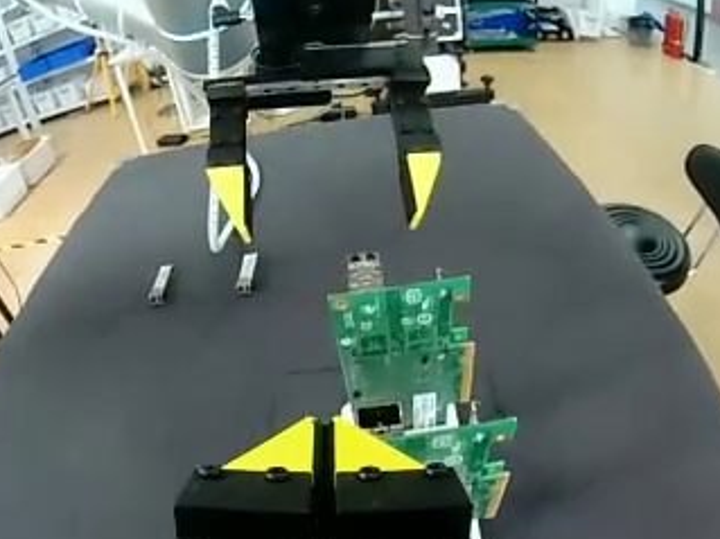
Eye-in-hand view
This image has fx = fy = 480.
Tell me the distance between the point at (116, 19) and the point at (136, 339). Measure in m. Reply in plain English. Going straight from the point at (116, 19) to the point at (136, 339) covers 0.356m.
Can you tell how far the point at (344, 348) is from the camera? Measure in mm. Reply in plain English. In this image, the depth of the point at (344, 348) is roughly 231mm.
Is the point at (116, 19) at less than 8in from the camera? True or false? false
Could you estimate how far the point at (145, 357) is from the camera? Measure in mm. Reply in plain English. The distance between the lens and the point at (145, 357) is 392mm.
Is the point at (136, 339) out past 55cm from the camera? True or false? false
